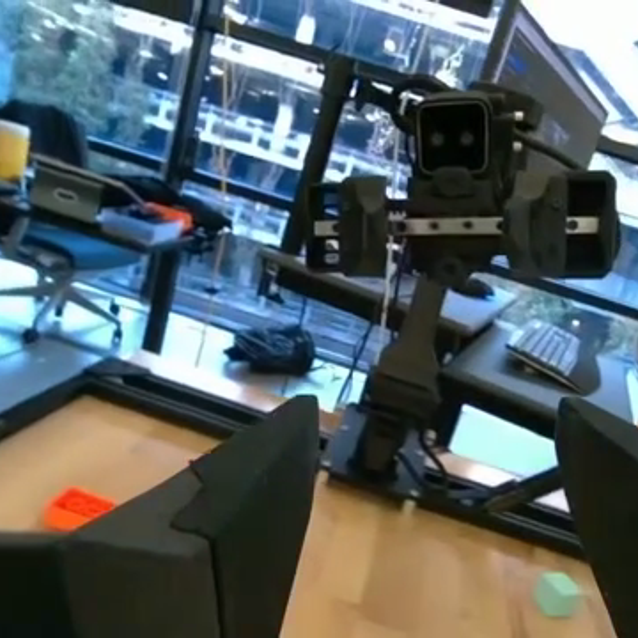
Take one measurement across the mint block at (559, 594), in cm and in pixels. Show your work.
Real size: about 4.7 cm
Endpoints: (534, 594), (580, 594)
Size in pixels = 580 - 534 = 46 px
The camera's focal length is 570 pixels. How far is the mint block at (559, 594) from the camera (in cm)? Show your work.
Depth = focal length * real size / size in pixels = 570 * 4.7 / 46 = 58.2 cm
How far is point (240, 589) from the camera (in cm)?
6.7
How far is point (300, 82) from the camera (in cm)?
336.5
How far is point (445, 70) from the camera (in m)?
3.320
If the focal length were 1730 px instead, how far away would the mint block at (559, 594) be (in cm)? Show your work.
Depth = focal length * real size / size in pixels = 1730 * 4.7 / 46 = 176.8 cm
